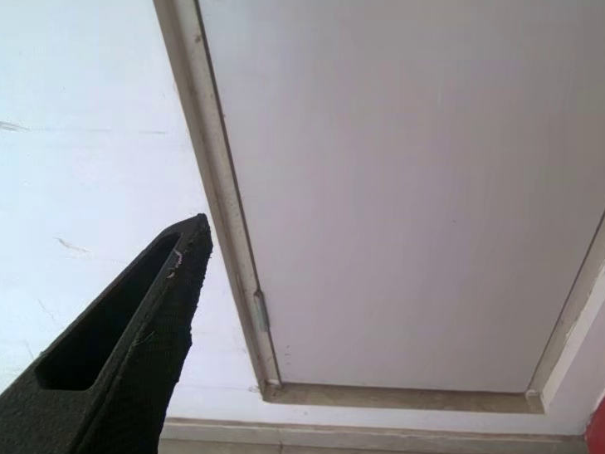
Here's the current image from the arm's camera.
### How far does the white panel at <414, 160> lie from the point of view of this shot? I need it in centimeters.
around 68.0 centimeters

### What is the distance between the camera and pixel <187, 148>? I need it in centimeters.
around 68.1 centimeters

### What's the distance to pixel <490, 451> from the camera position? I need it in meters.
around 1.115 meters

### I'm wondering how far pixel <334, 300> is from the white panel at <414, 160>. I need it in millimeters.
around 310 millimeters

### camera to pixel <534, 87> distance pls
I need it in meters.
around 0.591 meters

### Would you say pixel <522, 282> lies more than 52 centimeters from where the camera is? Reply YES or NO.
YES

